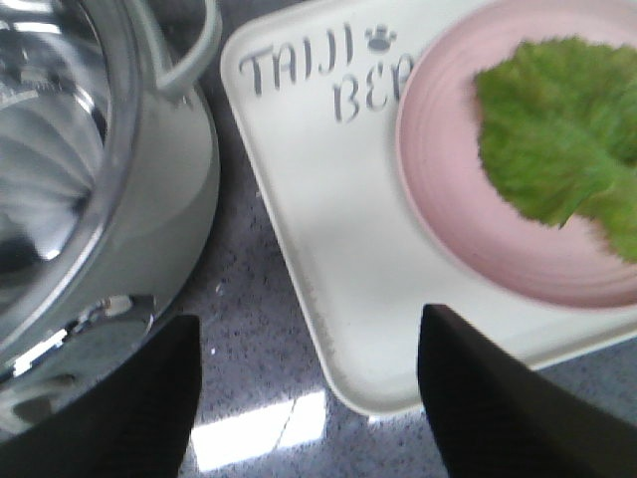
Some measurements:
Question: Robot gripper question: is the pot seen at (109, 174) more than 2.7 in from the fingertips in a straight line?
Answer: Yes

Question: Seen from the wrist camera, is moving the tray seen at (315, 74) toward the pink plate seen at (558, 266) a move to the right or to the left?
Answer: Right

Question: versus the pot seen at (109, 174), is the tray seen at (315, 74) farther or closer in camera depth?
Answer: Farther

